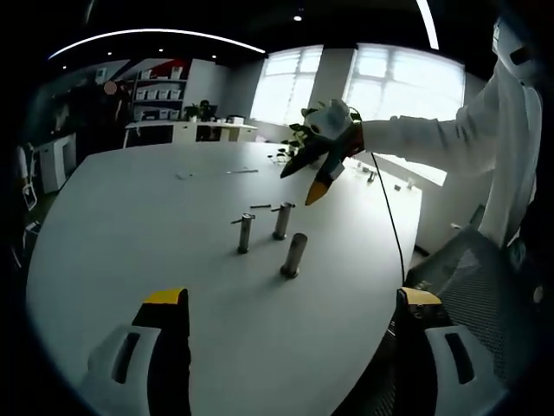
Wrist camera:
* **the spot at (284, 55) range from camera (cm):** 297
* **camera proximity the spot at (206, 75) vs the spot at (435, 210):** spot at (435, 210)
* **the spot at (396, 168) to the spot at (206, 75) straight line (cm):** 534
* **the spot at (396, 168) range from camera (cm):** 205
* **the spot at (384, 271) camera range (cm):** 30
